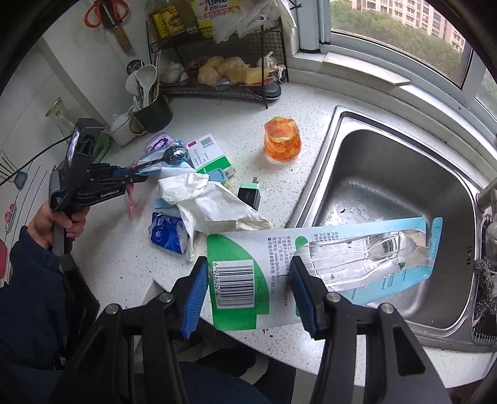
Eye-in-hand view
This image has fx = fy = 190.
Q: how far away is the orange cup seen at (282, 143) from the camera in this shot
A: About 273 mm.
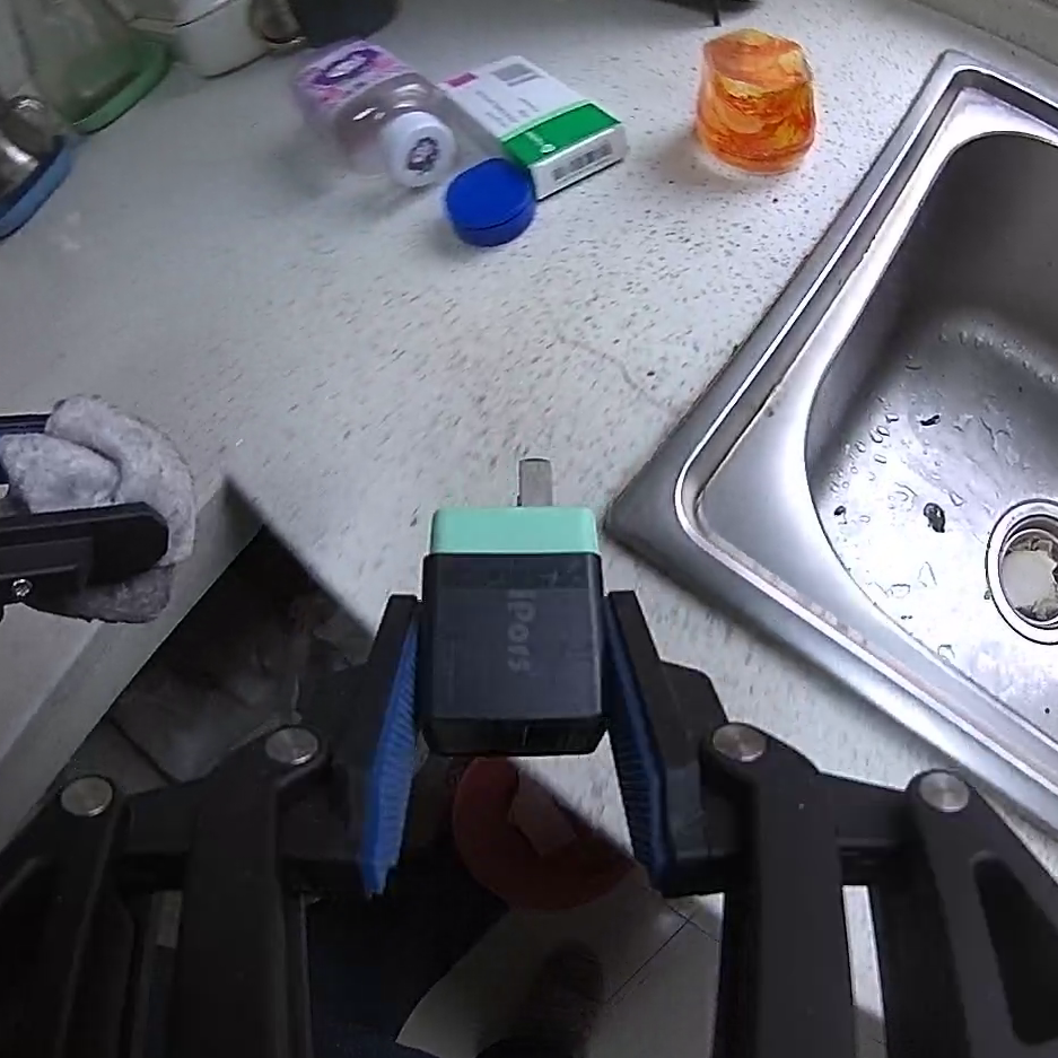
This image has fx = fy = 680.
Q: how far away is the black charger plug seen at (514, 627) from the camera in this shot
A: About 104 mm.
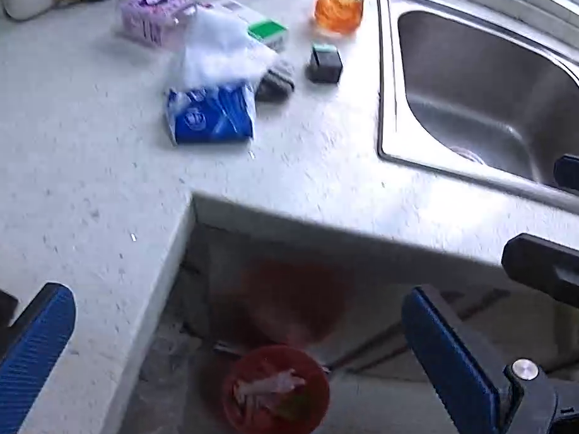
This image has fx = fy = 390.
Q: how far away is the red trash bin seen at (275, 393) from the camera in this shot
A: About 798 mm.
